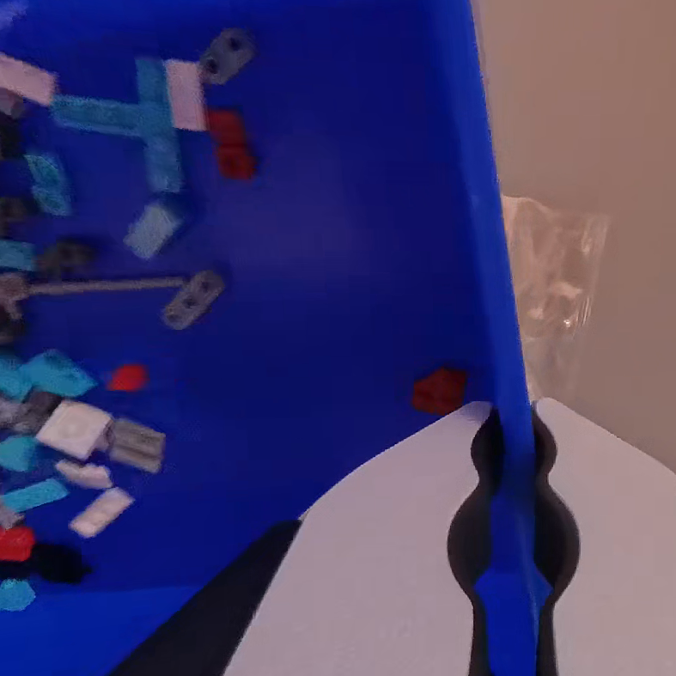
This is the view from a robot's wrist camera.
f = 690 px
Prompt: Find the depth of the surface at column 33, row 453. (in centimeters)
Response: Somewhere near 26.9cm.

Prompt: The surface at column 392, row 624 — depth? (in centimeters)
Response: Roughly 7.6cm.

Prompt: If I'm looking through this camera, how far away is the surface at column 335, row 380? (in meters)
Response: Around 0.237m.

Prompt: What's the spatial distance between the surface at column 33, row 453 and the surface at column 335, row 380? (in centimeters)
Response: About 10.8cm apart.

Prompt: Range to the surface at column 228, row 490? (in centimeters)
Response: About 26.0cm from the camera.

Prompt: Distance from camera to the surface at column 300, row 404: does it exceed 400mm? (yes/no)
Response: no

